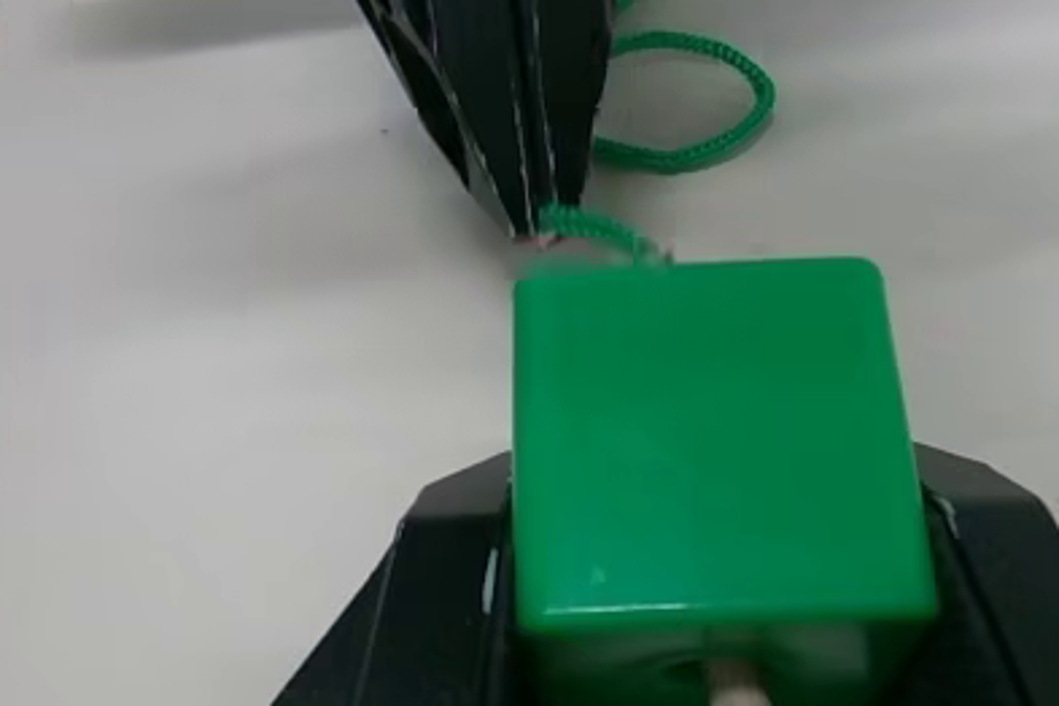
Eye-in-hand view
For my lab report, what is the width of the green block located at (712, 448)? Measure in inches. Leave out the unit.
1.1
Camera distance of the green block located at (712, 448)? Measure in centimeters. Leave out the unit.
7.2
